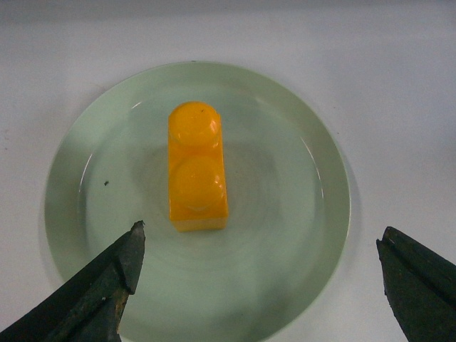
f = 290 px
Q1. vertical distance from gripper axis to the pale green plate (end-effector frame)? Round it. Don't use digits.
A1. Three inches down

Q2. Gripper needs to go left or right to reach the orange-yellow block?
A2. Left

